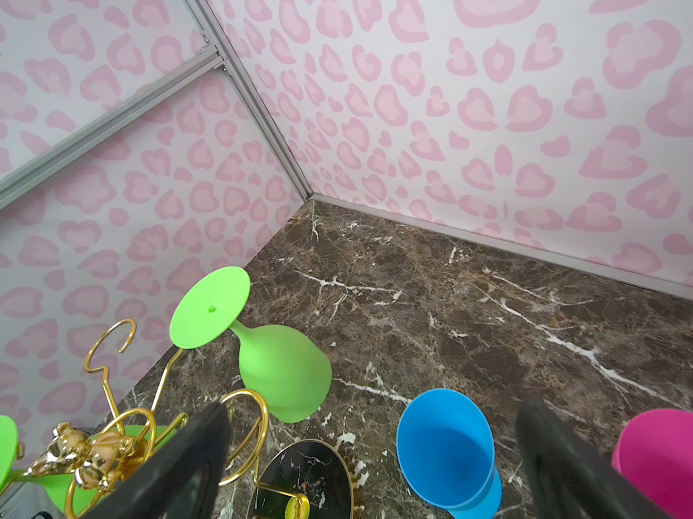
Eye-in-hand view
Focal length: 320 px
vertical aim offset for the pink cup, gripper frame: Down: 17.5 cm.
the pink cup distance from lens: 25.0 cm.
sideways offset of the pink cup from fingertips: Right: 25.4 cm.
